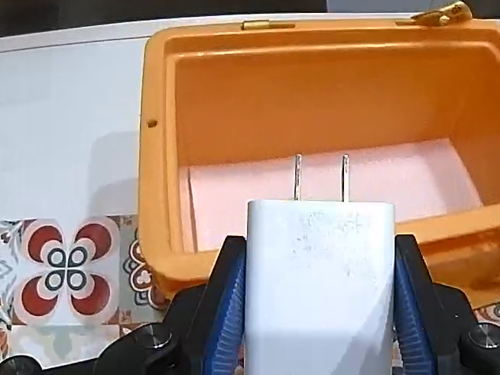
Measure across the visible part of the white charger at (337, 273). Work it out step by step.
Real size: about 3.4 cm
Opposite edges: (246, 272), (393, 275)
Apparent size = sqrt((393 - 246)^2 + (275 - 272)^2) = 147 px
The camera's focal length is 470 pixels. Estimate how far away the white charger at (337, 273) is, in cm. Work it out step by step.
Depth = focal length * real size / apparent size = 470 * 3.4 / 147 = 10.9 cm
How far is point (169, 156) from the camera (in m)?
0.253
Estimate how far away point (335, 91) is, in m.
0.383
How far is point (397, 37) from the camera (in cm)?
36.3
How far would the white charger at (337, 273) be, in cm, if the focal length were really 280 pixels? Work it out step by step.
Depth = focal length * real size / apparent size = 280 * 3.4 / 147 = 6.5 cm
